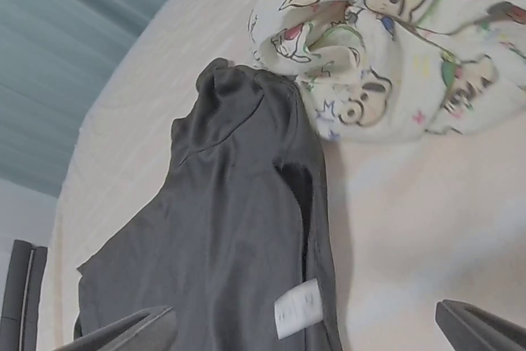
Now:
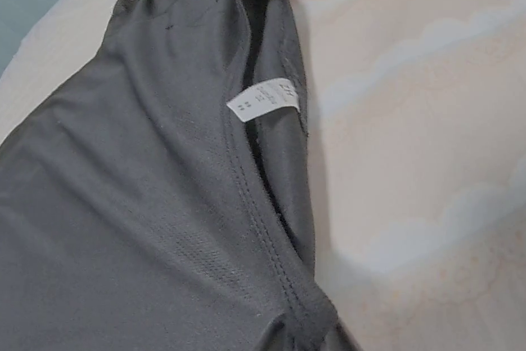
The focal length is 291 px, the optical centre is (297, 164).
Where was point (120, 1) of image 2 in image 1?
[175, 122]
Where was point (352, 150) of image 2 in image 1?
[443, 344]
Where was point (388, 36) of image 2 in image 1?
[464, 217]
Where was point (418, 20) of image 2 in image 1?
[491, 194]
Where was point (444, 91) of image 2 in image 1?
[519, 287]
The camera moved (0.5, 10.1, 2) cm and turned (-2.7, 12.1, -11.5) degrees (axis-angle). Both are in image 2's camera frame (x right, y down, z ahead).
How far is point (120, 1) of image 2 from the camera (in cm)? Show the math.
Same point in image 1: (175, 122)
Lens distortion: too large to triangulate
Estimated depth ≈ 30.8 cm
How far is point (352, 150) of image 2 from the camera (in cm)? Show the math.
Same point in image 1: (443, 344)
Lens distortion: too large to triangulate
Estimated depth ≈ 11.9 cm
